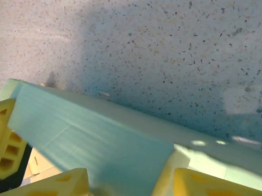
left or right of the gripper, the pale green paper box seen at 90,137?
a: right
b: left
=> b
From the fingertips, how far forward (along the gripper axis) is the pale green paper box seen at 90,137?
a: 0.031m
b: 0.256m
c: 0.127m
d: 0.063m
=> a
